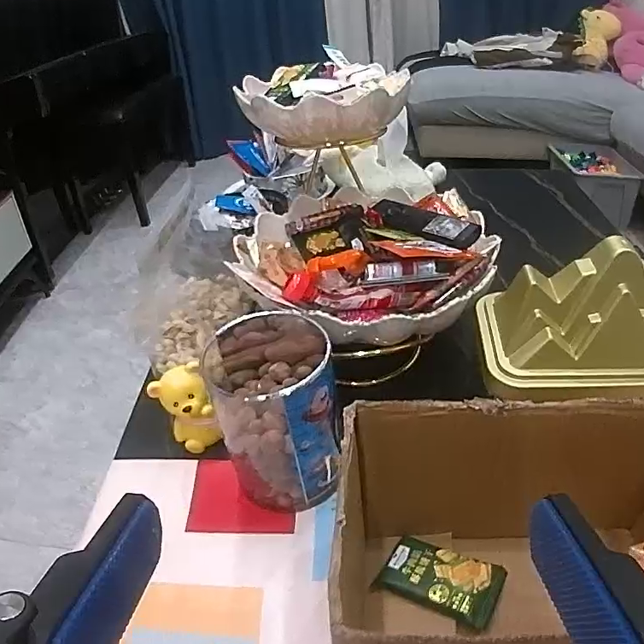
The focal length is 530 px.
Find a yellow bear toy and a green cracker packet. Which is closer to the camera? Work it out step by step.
Yellow bear toy: pixel (182, 395), depth ≈ 45.0 cm
Green cracker packet: pixel (443, 581), depth ≈ 33.9 cm
Depths: 33.9 < 45.0
Closer: green cracker packet
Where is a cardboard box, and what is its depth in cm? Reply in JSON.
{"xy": [458, 477], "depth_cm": 33.7}
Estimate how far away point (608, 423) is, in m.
0.299
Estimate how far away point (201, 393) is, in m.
0.455
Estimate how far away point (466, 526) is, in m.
0.373
